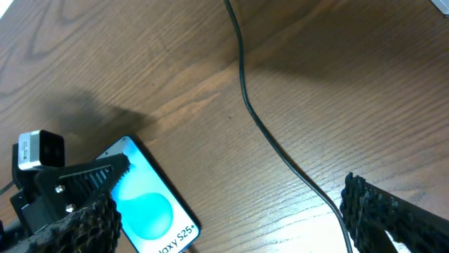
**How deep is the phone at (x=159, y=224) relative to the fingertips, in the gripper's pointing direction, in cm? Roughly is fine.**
Something like 13cm.

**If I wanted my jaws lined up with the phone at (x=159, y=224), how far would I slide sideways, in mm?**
Should be 79mm left.

